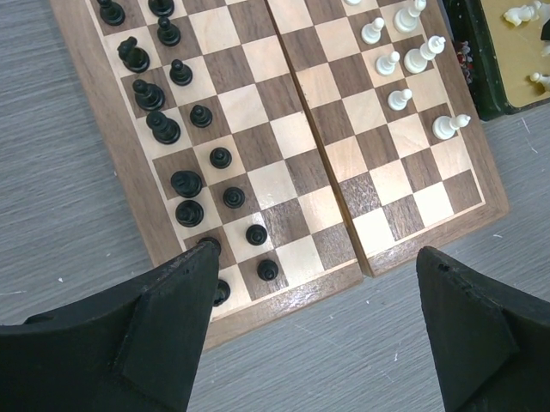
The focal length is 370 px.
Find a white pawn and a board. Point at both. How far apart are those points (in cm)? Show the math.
White pawn: pixel (447, 124), depth ~ 30.5 cm
Board: pixel (417, 184), depth ~ 30.9 cm
Offset in the image plane ~ 5.4 cm
Depth offset = 30.9 - 30.5 = 0.4 cm
Distance = sqrt(offset in the image plane**2 + depth offset**2) = sqrt(5.4**2 + 0.4**2) = 5.4 cm
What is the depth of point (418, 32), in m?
0.312
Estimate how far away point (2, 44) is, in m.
0.265
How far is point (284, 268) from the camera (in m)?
0.284
